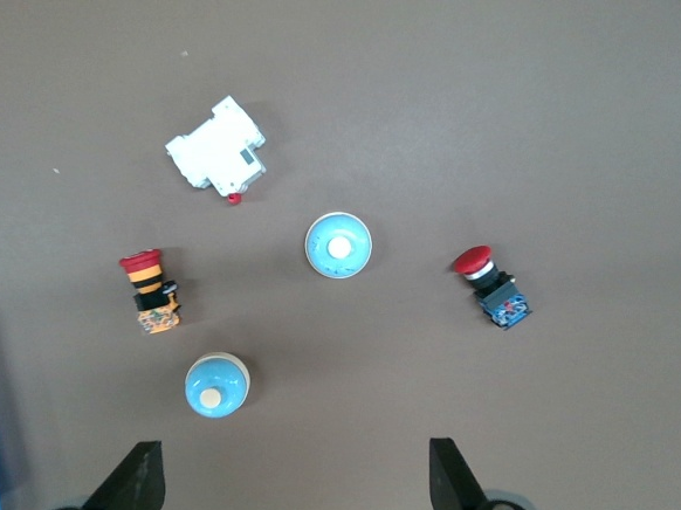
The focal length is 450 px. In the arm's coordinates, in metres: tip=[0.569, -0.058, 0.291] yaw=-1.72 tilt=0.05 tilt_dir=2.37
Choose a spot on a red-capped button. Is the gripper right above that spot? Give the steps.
Red-capped button: at (472, 260)
Where the gripper would land: (320, 296)
Offset right in the image ≈ 0.144 m
Offset up in the image ≈ 0.037 m
Image right, in the arm's axes = (cos(yaw), sin(yaw)) = (cos(-1.72), sin(-1.72)) = (-0.149, -0.989)
Image up, in the arm's axes = (-sin(yaw), cos(yaw)) = (0.989, -0.149)
Move = offset right × image right + offset up × image up = 0.144 × (-0.149, -0.989) + 0.037 × (0.989, -0.149) = (0.015, -0.148) m
Goal = tip + move = (0.569, -0.058) + (0.015, -0.148) = (0.584, -0.206) m
Length of the move = √(0.015² + (-0.148)²) = 0.149 m
Lined up (within 0.02 m)? 0.149 ≥ 0.02, so no
